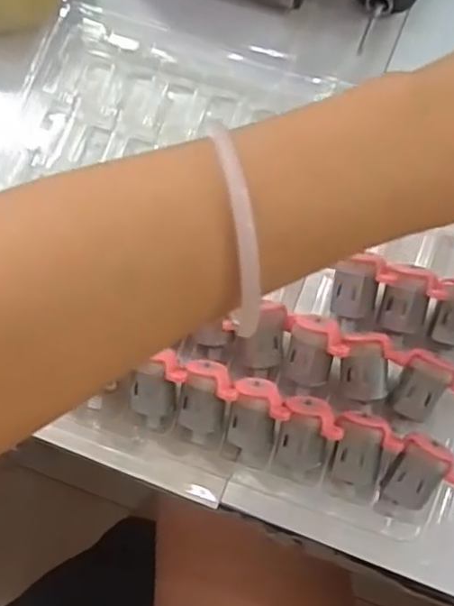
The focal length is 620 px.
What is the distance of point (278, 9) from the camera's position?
0.354m

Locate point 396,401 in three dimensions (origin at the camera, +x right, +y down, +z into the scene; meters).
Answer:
(0.071, 0.042, 0.263)

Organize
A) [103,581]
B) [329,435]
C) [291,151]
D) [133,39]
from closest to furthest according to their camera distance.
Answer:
[291,151], [329,435], [133,39], [103,581]

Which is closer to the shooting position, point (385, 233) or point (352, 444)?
point (385, 233)

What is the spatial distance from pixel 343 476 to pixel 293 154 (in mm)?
136

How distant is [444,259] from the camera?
0.302m

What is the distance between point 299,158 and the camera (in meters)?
0.186

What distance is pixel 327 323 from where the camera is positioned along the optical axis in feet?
0.861

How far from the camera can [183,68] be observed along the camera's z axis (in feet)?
1.085

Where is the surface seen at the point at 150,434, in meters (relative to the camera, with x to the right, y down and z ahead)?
(-0.034, 0.058, 0.267)

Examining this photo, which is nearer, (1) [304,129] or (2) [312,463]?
(1) [304,129]

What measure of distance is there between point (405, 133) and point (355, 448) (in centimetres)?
12.1

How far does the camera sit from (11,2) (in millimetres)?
326

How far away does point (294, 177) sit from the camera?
184 millimetres

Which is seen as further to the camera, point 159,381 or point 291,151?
point 159,381

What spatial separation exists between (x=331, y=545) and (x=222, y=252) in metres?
0.153

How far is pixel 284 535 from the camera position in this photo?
0.262 meters

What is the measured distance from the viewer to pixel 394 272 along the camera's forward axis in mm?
273

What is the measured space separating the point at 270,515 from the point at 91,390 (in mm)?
124

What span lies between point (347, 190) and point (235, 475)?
0.444 ft

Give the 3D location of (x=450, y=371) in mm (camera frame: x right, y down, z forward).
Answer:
(91, 29, 259)

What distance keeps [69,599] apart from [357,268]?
400 mm

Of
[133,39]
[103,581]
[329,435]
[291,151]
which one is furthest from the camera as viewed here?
[103,581]
